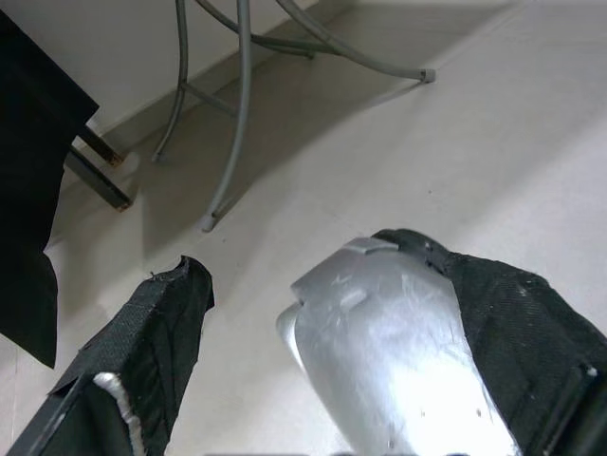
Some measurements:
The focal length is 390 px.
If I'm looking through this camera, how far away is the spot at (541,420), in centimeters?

Roughly 6.7 cm.

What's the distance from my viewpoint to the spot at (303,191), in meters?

0.766 m from the camera.

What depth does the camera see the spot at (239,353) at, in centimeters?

Looks like 55.8 cm.

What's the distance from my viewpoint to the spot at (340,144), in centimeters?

That's 82.7 cm.

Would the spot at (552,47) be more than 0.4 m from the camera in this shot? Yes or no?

Yes.

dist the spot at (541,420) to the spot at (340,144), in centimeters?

Estimated: 79.0 cm.

